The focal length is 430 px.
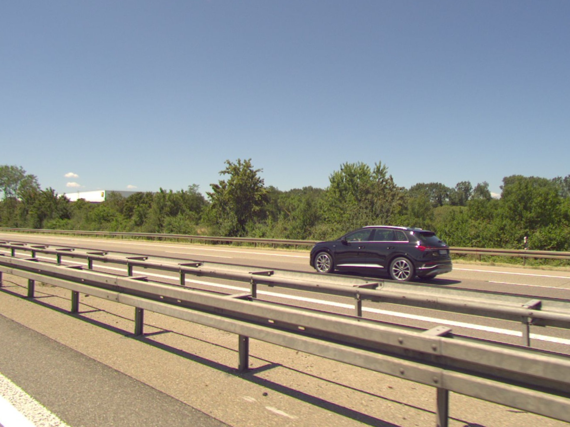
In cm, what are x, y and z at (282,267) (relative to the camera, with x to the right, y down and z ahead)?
(-7, 207, 1709)

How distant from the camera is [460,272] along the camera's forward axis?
36.0 ft

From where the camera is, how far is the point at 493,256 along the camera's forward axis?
10436mm

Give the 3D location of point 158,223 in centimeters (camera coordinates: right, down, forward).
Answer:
(-1284, 98, 4419)

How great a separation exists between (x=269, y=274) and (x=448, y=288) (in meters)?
5.52

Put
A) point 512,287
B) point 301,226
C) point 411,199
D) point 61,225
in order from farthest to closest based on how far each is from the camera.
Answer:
point 61,225, point 301,226, point 411,199, point 512,287

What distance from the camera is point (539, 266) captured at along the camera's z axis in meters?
9.90

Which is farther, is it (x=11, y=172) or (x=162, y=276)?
(x=11, y=172)

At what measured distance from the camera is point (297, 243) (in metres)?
28.6

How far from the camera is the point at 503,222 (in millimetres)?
23043

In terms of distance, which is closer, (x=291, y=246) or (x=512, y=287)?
(x=512, y=287)

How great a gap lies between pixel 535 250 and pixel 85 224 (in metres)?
59.1

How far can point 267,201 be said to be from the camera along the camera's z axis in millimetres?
36861

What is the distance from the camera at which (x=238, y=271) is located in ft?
48.9

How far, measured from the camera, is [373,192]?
96.2 feet

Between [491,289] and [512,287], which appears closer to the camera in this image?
[512,287]

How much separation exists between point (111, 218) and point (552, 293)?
182 ft

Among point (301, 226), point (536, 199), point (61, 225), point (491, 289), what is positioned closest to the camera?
point (491, 289)

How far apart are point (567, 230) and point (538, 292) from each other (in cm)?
1356

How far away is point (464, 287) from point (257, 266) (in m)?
8.39

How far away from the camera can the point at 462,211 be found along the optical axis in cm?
2524

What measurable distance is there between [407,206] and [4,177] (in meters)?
78.4

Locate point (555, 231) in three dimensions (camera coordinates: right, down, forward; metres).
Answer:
(13.54, 0.87, 21.38)
